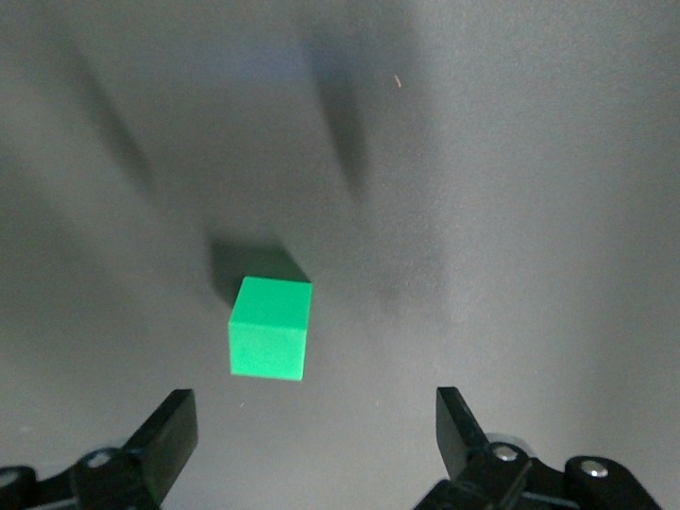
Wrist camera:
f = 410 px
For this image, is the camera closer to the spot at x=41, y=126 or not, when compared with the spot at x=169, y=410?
No.
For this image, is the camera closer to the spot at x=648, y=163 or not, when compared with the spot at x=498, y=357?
Yes.
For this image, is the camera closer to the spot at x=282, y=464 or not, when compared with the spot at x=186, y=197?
No.
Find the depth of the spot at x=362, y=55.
The camera depth at the spot at x=362, y=55 is 15.0 centimetres.
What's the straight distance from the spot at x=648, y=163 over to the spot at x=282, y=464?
In the real scene, the spot at x=648, y=163 and the spot at x=282, y=464 are separated by 29.9 centimetres, point to point.
